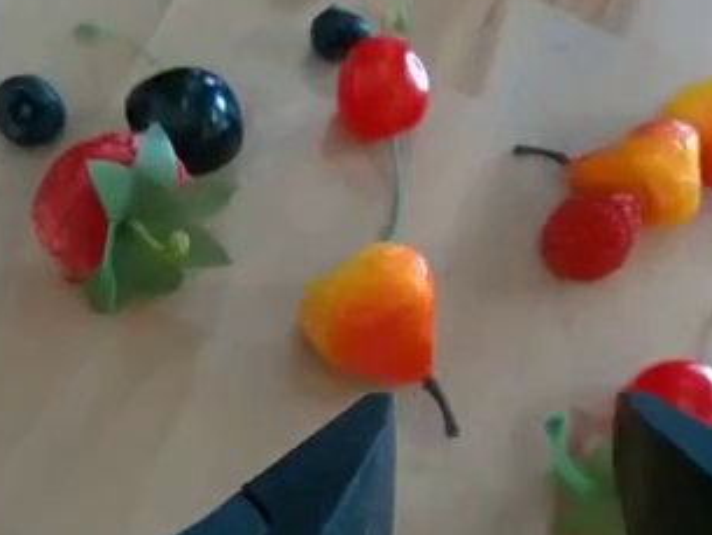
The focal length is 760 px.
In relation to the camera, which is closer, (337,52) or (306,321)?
(306,321)

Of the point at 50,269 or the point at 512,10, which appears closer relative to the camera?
the point at 50,269

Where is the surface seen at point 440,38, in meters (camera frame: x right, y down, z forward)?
(0.025, -0.067, 0.224)

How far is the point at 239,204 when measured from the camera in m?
0.187

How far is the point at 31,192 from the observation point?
0.584ft

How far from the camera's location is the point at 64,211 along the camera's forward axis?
0.504ft

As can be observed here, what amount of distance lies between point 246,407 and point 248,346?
0.045 ft

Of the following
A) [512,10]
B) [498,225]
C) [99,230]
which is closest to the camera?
[99,230]

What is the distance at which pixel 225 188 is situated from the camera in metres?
0.163

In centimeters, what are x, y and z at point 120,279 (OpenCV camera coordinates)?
(-4.6, 0.3, 15.9)

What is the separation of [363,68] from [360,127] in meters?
0.014

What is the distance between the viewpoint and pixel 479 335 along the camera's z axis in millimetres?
185

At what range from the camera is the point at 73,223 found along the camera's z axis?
153mm

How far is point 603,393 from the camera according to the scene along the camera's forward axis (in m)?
0.185

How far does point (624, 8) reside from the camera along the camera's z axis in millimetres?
248

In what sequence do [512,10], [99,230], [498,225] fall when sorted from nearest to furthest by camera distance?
1. [99,230]
2. [498,225]
3. [512,10]

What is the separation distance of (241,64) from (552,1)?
10.4 cm

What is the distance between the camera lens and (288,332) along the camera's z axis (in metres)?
0.176

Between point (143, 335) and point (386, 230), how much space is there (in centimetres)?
6.3

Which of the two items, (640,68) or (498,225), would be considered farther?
(640,68)

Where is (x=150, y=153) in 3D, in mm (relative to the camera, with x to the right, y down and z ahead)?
(-39, -22, 154)

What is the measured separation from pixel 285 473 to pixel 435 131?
144 millimetres
